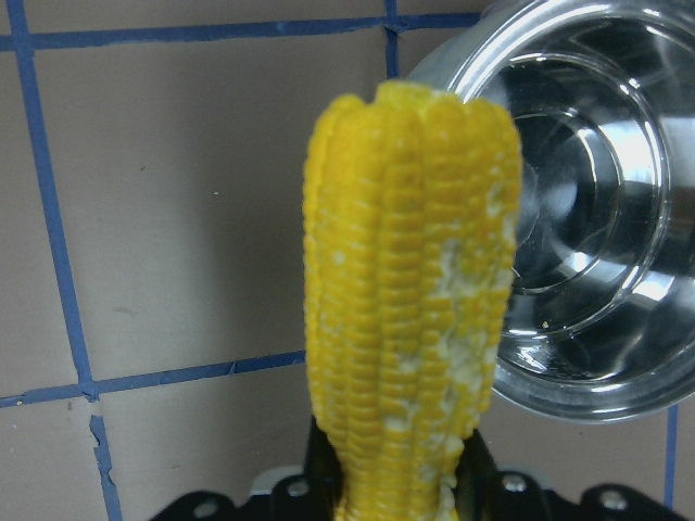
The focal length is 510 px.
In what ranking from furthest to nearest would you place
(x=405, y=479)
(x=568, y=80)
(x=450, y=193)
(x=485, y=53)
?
(x=568, y=80), (x=485, y=53), (x=405, y=479), (x=450, y=193)

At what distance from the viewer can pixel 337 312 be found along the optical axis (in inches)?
4.65

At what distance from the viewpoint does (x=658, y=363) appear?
299 millimetres

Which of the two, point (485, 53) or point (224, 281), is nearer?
point (485, 53)

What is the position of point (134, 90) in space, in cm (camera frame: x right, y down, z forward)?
(-14.5, -11.0, 33.0)

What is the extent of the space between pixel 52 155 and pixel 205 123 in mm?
101

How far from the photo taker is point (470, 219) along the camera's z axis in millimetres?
109

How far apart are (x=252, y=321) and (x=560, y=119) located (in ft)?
0.872

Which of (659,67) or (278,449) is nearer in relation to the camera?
(659,67)

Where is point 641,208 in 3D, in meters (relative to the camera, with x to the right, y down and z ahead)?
(0.197, -0.035, 0.350)

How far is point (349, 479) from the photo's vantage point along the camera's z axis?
0.444ft

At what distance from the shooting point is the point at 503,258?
0.117 m

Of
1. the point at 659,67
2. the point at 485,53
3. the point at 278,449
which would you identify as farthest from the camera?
the point at 278,449

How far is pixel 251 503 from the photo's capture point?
0.105 meters

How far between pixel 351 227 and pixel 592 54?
0.937 feet

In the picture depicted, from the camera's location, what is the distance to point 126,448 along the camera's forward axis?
15.22 inches

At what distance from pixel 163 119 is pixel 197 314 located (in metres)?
0.138

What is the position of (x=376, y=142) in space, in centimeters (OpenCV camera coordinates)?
(0.4, -2.4, 10.4)

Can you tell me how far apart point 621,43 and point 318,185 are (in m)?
0.280

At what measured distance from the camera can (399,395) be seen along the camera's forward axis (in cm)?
12.2

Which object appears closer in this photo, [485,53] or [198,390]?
[485,53]

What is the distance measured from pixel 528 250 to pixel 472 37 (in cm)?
18.9

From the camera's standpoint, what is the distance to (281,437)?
1.330ft
